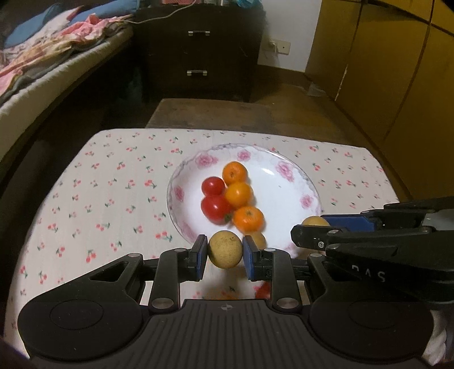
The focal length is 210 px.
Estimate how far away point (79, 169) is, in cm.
29.1
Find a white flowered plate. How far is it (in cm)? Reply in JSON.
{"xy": [286, 195], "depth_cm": 28.5}
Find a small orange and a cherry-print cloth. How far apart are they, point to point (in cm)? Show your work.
Small orange: at (234, 172), depth ~ 27.1 cm
Cherry-print cloth: at (104, 210), depth ~ 24.9 cm
Offset across the image ~ 17.9 cm
Depth offset = 27.1 - 24.9 = 2.2 cm
Straight-line distance = sqrt(offset across the image**2 + depth offset**2) = sqrt(17.9**2 + 2.2**2) = 18.0 cm
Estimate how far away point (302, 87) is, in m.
1.321
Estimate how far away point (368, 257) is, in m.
0.076
